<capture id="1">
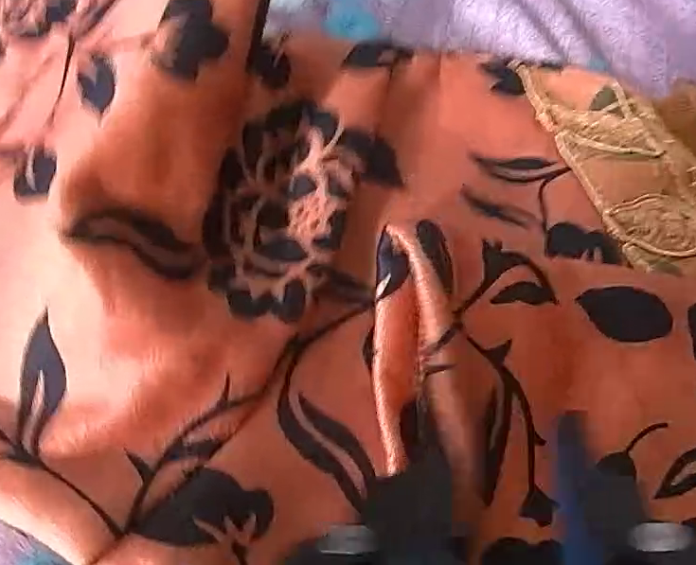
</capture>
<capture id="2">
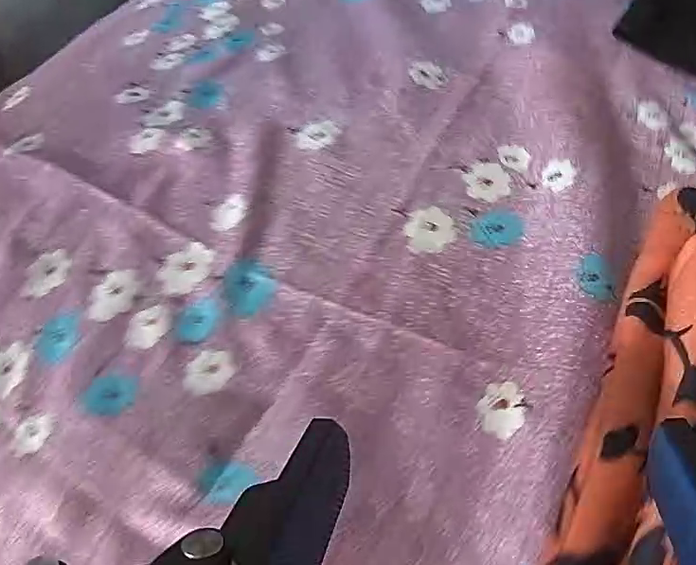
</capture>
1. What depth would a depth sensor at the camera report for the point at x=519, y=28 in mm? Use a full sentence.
From the look of it, the point at x=519, y=28 is 343 mm from the camera.
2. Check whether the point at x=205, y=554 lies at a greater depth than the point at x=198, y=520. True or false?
False
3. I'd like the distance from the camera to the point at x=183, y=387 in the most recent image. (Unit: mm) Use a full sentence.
The estimated depth of the point at x=183, y=387 in the most recent image from the camera is 206 mm.
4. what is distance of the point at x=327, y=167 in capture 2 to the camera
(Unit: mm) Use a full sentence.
The estimated depth of the point at x=327, y=167 in capture 2 from the camera is 277 mm.
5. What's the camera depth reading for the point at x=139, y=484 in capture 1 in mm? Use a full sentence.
From where the picture was taken, the point at x=139, y=484 in capture 1 is about 116 mm away.
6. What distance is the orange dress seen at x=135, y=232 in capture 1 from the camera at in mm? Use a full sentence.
The scene depth at the orange dress seen at x=135, y=232 in capture 1 is 130 mm.
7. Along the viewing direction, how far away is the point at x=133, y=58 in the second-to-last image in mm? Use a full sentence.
Along the camera's viewing axis, the point at x=133, y=58 in the second-to-last image is 132 mm out.
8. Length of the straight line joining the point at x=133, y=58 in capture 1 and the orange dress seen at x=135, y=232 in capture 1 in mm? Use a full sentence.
Going straight from the point at x=133, y=58 in capture 1 to the orange dress seen at x=135, y=232 in capture 1 covers 44 mm.
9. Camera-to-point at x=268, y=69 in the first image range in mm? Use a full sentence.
The camera is separated from the point at x=268, y=69 in the first image by 188 mm.
